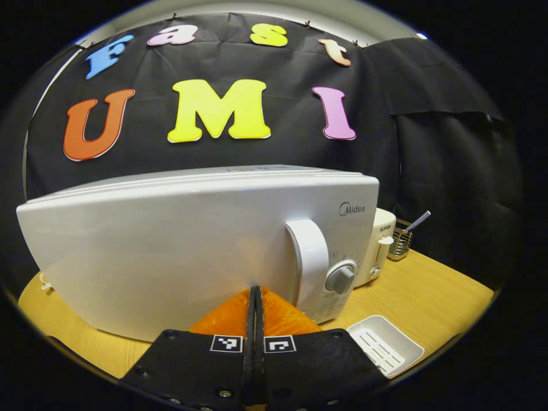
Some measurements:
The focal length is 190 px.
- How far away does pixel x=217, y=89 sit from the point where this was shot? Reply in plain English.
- Its depth is about 48.0 cm.
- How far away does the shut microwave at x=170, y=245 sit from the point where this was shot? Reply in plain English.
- Its depth is about 10.1 cm.
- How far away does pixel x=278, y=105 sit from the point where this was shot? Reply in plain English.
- Its depth is about 56.7 cm.
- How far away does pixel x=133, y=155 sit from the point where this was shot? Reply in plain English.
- Its depth is about 40.8 cm.
